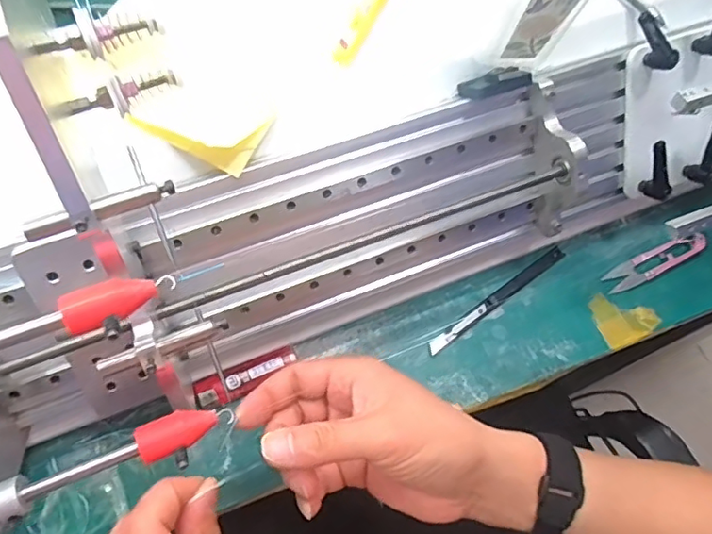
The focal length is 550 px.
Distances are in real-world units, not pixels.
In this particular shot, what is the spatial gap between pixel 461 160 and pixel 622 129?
148mm

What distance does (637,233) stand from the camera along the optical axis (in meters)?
0.484

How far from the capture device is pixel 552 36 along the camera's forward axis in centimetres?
35.6

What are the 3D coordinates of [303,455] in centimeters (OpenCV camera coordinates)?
(-2.7, 9.7, 28.3)

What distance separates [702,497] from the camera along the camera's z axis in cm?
32.6

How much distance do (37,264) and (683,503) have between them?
1.291ft

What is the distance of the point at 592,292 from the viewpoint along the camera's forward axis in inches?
18.20

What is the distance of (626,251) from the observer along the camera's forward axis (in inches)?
18.79

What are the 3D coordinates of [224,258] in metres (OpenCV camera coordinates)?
(-0.083, -0.005, 0.350)

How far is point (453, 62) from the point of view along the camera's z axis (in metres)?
0.383

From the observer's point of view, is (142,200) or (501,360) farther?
(501,360)

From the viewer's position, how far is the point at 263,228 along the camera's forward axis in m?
0.354

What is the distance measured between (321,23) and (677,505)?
0.373 meters

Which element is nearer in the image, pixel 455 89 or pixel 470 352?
pixel 455 89

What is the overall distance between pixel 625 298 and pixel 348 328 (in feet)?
0.764

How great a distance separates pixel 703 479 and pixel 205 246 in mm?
338

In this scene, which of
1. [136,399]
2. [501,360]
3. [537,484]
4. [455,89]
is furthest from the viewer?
[501,360]

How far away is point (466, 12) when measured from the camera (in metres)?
0.370

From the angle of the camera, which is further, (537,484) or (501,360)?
(501,360)

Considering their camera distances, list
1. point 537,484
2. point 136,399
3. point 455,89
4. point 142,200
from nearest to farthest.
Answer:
point 142,200
point 537,484
point 136,399
point 455,89

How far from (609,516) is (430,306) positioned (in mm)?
191

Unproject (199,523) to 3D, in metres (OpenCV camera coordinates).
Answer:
(-0.079, 0.129, 0.278)

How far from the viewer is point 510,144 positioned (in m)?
0.393
